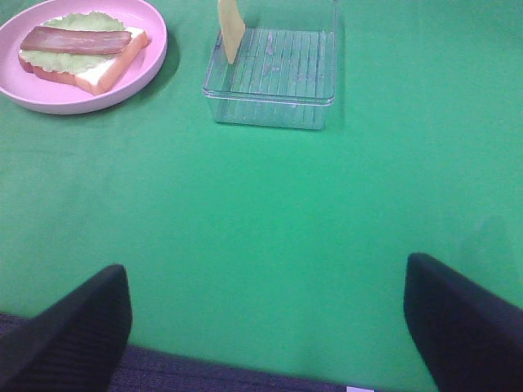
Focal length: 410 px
> Is the plate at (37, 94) leftward or rightward of the gripper?
Left, I think.
> If the gripper moves 300 mm in the direction it points, is it still short of the plate, or not? Write 1 for yes and 0 for no.
1
